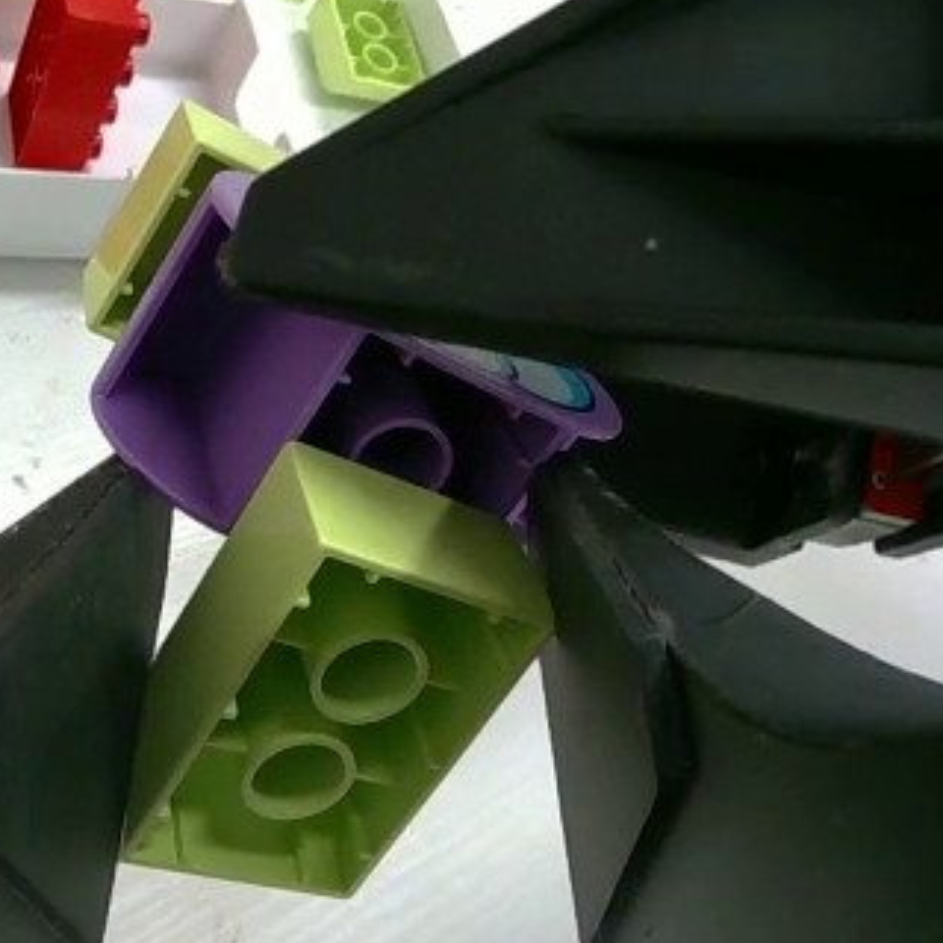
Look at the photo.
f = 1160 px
Suppose scene points in front of the lens get negative z values. Which object's z is the minimum of the two, the lime green brick near (366, 614) or the red lego near (86, 30)? the red lego
If the red lego near (86, 30) were pushed directly away from the lime green brick near (366, 614), would it move to the right or left in the image? left
If this picture were rotated 90 degrees clockwise, which of the red lego near (86, 30) or the lime green brick near (366, 614) would be further left? the lime green brick
If a pan meant to centre the red lego near (86, 30) went the right way but far too far, which edge of the view would the red lego near (86, 30) drift toward, right or left? right
With only the camera's flash lighting them and equally reflective surfaces, which should I tell someone will look dimmer, the red lego near (86, 30) or the lime green brick near (366, 614)? the red lego
